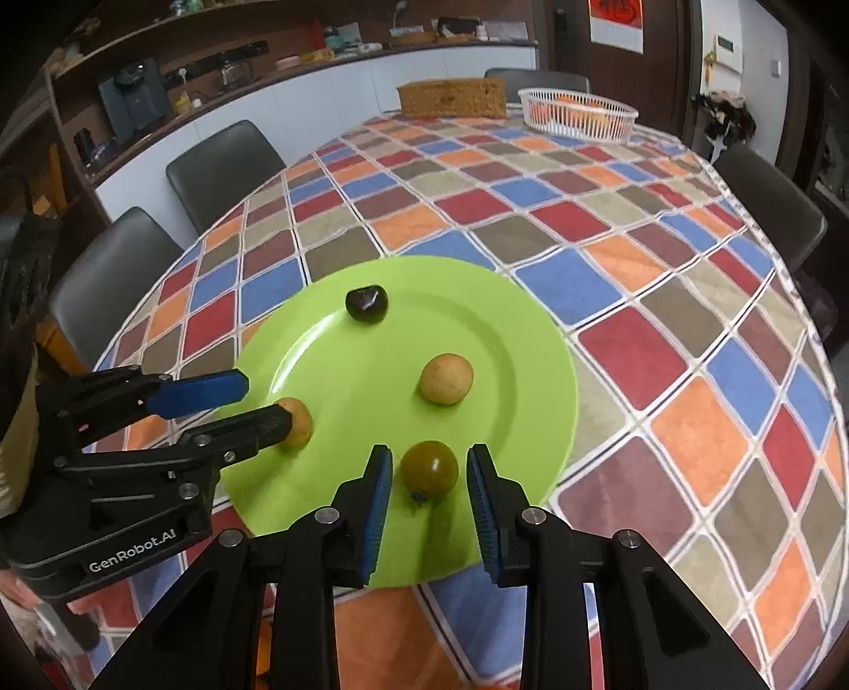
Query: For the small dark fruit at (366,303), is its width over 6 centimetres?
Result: nope
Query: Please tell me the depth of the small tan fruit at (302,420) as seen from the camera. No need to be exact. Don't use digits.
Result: seventeen centimetres
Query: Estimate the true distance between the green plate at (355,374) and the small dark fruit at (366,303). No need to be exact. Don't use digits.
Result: five centimetres
